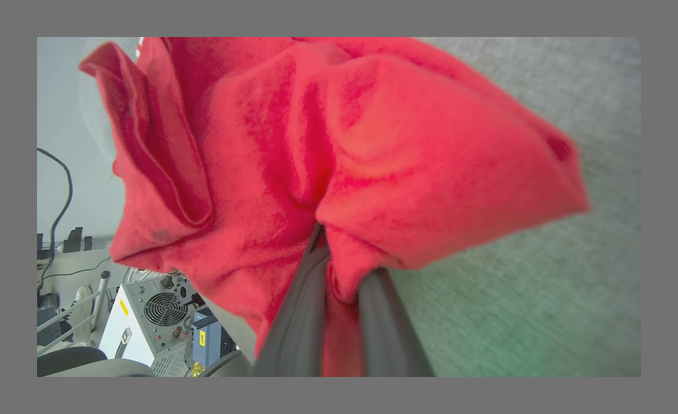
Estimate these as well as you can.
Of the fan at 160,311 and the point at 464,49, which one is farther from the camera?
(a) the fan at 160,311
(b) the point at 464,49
(a) the fan at 160,311
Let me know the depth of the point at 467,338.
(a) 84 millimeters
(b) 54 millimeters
(a) 84 millimeters
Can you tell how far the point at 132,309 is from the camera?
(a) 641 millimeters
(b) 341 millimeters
(a) 641 millimeters
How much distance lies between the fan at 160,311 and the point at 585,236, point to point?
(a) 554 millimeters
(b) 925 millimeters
(b) 925 millimeters
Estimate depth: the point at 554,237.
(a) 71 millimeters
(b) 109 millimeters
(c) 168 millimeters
(a) 71 millimeters
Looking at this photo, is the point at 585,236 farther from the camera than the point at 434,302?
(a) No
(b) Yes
(a) No
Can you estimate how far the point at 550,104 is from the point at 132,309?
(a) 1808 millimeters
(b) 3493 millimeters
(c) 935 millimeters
(c) 935 millimeters
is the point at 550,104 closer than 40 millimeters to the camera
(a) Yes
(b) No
(b) No
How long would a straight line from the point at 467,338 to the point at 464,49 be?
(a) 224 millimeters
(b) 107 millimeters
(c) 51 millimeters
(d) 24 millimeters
(b) 107 millimeters
